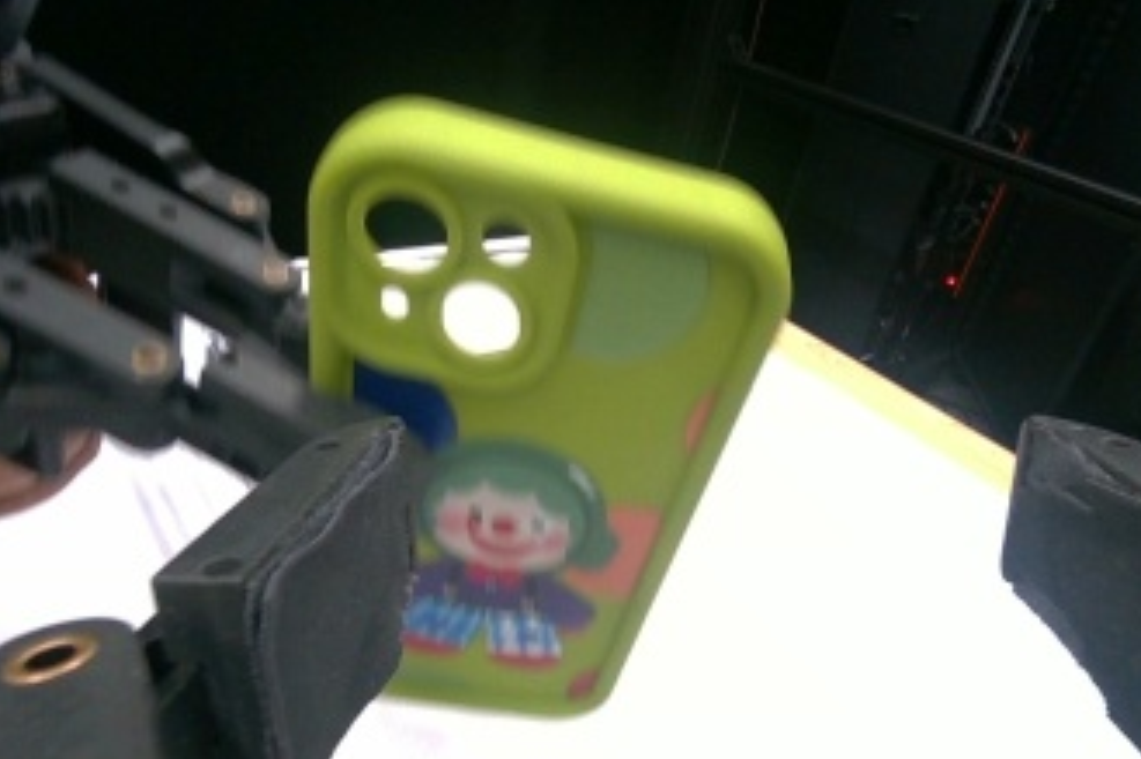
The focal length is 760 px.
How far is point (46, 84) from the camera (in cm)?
15.4
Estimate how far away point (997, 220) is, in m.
1.863
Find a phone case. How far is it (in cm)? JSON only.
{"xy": [556, 337], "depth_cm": 12.9}
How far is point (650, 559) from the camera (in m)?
0.161
